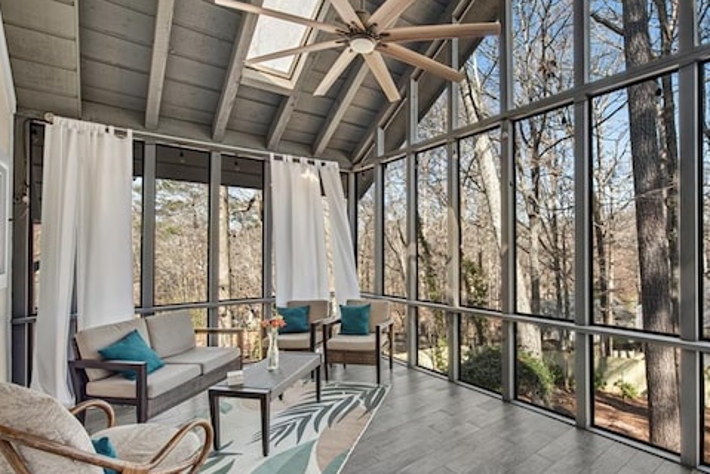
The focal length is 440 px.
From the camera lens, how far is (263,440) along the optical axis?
10.8 ft

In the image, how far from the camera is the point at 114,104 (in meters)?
5.28

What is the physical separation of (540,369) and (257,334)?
3.66 metres

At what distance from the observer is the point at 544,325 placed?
155 inches

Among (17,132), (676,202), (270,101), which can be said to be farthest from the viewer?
(270,101)

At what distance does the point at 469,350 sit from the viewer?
4933mm

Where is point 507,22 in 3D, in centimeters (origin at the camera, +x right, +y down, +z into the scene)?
(155, -215, 432)

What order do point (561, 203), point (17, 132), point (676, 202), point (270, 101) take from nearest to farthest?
point (676, 202)
point (561, 203)
point (17, 132)
point (270, 101)

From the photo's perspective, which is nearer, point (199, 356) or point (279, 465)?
point (279, 465)

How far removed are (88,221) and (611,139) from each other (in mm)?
5077

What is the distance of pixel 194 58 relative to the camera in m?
5.03

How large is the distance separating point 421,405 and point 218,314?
9.95 feet

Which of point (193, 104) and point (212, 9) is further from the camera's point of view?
point (193, 104)

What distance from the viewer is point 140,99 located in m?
5.31

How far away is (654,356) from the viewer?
126 inches

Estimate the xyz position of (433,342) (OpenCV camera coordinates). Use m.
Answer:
(1.00, 1.33, 5.47)

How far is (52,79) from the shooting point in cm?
469

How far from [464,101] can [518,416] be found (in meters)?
3.39

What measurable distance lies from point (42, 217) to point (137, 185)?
1072 mm

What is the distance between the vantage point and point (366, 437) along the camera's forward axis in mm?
3527

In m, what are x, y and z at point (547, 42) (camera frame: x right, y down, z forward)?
(1.86, -1.88, 4.10)

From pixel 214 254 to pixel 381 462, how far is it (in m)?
3.68
